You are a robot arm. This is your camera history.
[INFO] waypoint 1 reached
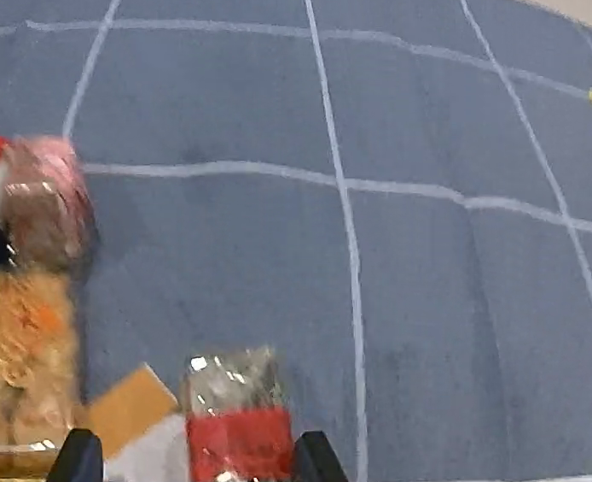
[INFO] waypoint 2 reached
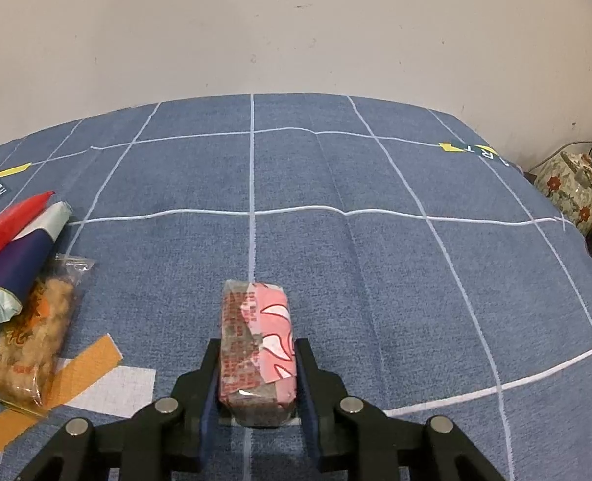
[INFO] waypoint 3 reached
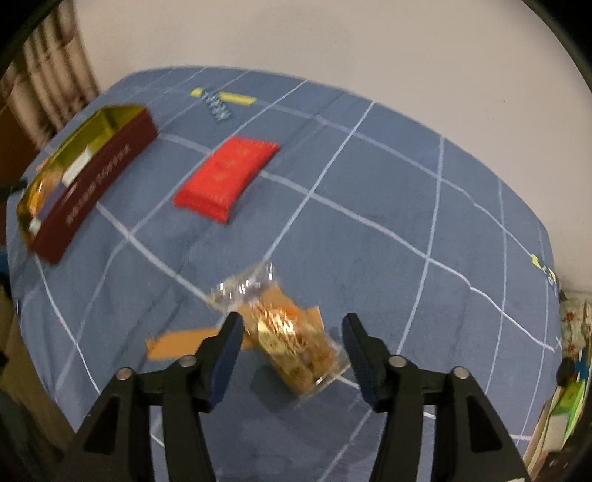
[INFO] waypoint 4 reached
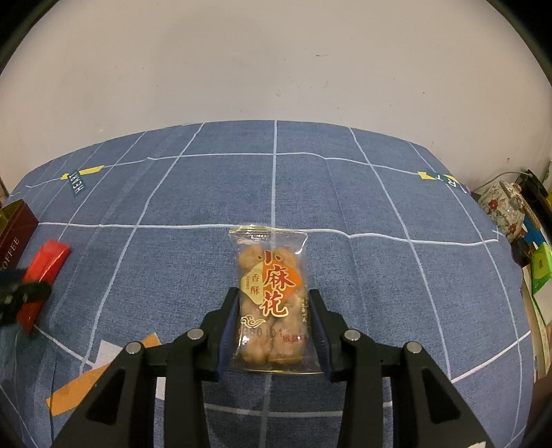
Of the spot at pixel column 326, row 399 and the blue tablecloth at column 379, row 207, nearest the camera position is the spot at pixel column 326, row 399.
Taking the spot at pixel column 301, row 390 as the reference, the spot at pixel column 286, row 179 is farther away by 12 cm.
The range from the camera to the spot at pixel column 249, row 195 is 19 cm.
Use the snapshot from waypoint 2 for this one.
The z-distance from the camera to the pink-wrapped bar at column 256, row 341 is 10 cm.
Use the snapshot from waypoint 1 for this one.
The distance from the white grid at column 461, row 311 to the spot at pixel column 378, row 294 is 4 cm.
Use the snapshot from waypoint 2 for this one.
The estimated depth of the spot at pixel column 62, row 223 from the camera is 16 cm.
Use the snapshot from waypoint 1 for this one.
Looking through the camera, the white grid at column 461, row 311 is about 20 cm away.
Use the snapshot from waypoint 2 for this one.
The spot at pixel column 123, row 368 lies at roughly 11 cm from the camera.
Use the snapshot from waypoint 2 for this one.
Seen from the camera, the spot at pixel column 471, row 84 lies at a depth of 36 cm.
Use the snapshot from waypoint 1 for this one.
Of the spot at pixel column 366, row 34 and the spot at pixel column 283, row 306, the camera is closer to the spot at pixel column 283, row 306.
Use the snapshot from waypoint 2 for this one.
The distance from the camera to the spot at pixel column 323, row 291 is 15 cm.
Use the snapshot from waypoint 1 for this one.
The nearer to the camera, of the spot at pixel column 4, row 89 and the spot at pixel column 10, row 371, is the spot at pixel column 10, row 371.
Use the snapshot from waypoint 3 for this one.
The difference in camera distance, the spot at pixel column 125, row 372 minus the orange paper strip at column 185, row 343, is -9 cm.
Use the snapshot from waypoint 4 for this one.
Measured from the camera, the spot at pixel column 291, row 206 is 18 cm away.
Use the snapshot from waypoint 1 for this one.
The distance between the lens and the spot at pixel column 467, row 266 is 21 cm.
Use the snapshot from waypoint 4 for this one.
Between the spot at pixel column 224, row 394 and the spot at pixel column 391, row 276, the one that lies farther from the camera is the spot at pixel column 391, row 276.
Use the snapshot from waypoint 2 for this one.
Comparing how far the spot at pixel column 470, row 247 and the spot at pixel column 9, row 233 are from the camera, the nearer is the spot at pixel column 9, row 233.
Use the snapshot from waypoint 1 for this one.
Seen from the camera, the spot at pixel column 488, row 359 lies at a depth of 19 cm.
